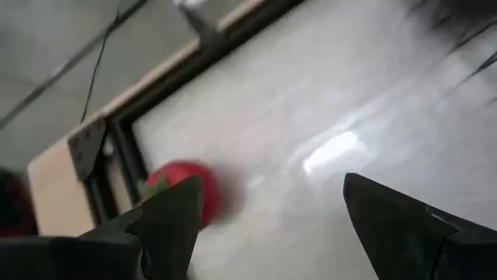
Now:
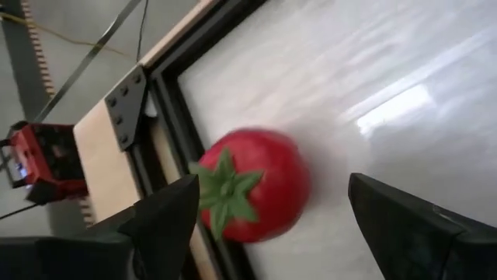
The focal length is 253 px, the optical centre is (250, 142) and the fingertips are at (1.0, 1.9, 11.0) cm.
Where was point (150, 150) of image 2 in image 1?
[104, 182]
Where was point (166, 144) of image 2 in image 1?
[120, 177]
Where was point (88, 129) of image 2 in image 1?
[44, 165]
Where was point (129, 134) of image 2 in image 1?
[86, 169]
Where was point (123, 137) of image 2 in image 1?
[81, 171]
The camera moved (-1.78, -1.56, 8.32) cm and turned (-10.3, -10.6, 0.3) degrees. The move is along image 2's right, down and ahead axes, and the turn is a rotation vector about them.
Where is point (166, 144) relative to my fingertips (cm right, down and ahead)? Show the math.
Same point in image 1: (120, 177)
Lens distortion: small, but the shift is too small to rely on once the turn is undone
Depth by eye: about 23.2 cm
Right of the camera = (x - centre x) * depth / focal length = (166 - 250) * 23.2 / 253 = -7.7 cm
Down from the camera = (y - centre y) * depth / focal length = (144 - 142) * 23.2 / 253 = 0.2 cm
From the fingertips = (right, down, depth) - fingertips = (-7.7, 0.2, 23.2) - (1.0, 1.9, 11.0) = (-8.7, -1.7, 12.2) cm
Would the fingertips close on that exact spot? no
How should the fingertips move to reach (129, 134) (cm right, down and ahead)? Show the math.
Same point in image 1: (86, 169)
Lens distortion: small
With the camera's turn undone = (86, 169) rotated by (10.3, 10.6, -0.3) degrees = (146, 124)
Shift in x = 146 - 129 = 17 px
Pixels from centre = 146 - 250 = -104 px
Depth = (focal length * move right - pixels from centre * move ahead) / shift = (253 * (-1.78) - (-104) * 8.32) / 17 = (-450.34 - (-865.28)) / 17 = 414.94 / 17 = 24.4 cm
Right of the camera = (x - centre x) * depth / focal length = (129 - 250) * 24.4 / 253 = -11.7 cm
Down from the camera = (y - centre y) * depth / focal length = (134 - 142) * 24.4 / 253 = -0.8 cm
From the fingertips = (right, down, depth) - fingertips = (-11.7, -0.8, 24.4) - (1.0, 1.9, 11.0) = (-12.7, -2.7, 13.4) cm
Would the fingertips close on that exact spot? no
